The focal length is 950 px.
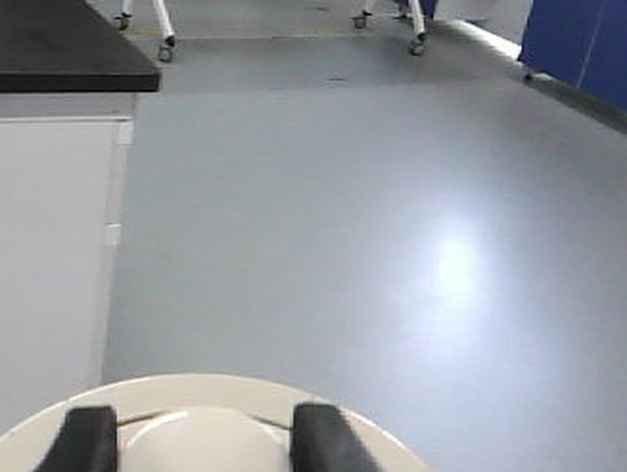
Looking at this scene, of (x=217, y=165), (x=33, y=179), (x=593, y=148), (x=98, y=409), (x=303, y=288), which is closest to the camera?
(x=98, y=409)

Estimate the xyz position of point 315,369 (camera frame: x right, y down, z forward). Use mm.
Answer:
(4, 289, 2061)

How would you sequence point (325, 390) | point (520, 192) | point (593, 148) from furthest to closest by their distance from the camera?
point (593, 148) > point (520, 192) > point (325, 390)

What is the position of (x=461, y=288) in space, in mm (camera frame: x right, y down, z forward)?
(381, 138, 2539)

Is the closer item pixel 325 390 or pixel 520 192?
pixel 325 390

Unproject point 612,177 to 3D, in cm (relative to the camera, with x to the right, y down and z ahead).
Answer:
(104.9, -20.7, 353.6)

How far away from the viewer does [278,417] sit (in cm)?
15.1

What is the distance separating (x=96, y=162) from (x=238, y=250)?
1.313 metres

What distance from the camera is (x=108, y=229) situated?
1266mm

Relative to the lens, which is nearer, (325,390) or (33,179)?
(33,179)

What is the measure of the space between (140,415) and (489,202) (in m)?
3.026

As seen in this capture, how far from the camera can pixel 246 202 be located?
281.2 centimetres

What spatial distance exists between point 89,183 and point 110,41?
20.9cm

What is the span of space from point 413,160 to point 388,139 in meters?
0.203

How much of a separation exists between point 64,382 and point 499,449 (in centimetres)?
95.1

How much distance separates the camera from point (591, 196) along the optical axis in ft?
10.888

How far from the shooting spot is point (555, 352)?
91.46 inches

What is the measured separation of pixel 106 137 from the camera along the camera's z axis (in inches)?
47.25

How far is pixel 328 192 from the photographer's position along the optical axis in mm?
2976

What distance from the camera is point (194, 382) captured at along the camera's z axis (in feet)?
0.513

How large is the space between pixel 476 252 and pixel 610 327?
1.403 ft

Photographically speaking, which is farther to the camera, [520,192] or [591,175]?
[591,175]

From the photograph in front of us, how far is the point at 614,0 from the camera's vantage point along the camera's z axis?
3.940m
